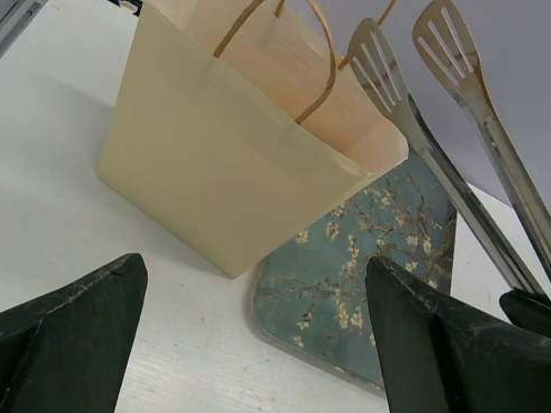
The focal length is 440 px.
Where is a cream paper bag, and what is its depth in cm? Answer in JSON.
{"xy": [207, 148], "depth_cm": 37.6}
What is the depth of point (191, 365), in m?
0.489
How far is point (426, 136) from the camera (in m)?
0.255
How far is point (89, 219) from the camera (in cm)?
50.1
